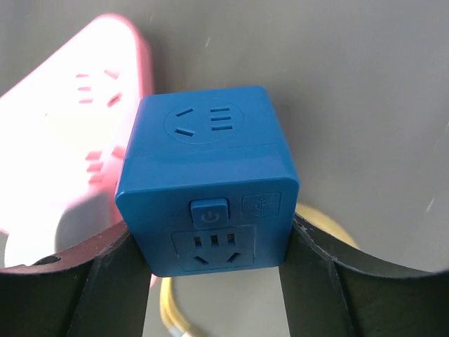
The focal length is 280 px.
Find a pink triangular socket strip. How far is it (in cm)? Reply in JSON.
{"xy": [67, 116], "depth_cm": 13.9}
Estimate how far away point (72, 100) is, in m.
0.138
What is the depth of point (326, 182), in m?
0.167
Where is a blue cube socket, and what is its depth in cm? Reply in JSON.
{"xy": [208, 189], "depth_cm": 8.4}
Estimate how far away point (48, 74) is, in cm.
13.6
